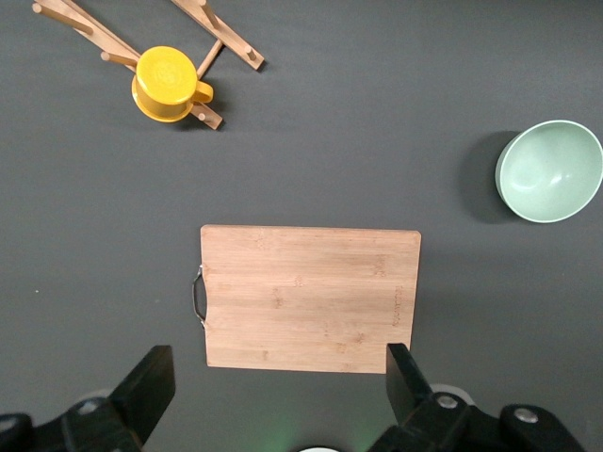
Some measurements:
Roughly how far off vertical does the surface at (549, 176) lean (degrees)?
69°
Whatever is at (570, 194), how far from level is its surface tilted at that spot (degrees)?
56°
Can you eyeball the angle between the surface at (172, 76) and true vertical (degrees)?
64°
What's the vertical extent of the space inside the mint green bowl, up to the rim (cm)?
4.4 centimeters
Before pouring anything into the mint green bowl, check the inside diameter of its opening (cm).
12.5 centimeters
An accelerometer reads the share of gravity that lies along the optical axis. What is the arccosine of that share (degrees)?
12°
